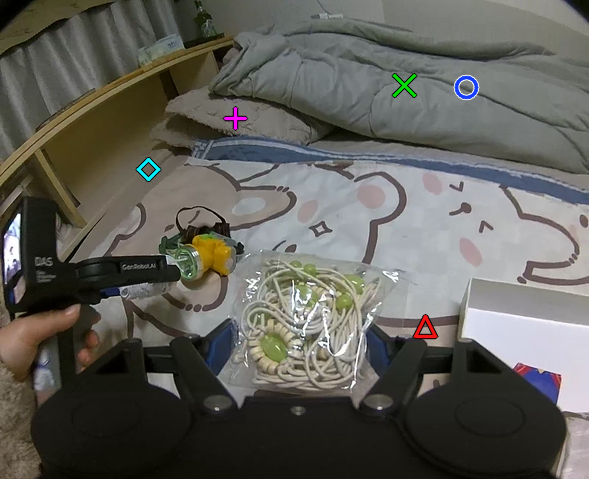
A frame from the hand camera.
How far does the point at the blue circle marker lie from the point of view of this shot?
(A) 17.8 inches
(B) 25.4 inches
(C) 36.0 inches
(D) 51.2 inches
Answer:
A
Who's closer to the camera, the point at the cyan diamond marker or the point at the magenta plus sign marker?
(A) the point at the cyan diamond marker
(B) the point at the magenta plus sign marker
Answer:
B
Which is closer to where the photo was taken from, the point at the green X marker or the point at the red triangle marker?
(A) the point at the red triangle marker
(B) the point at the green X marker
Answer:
A
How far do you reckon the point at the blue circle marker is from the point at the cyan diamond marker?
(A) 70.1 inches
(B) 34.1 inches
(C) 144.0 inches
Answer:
B
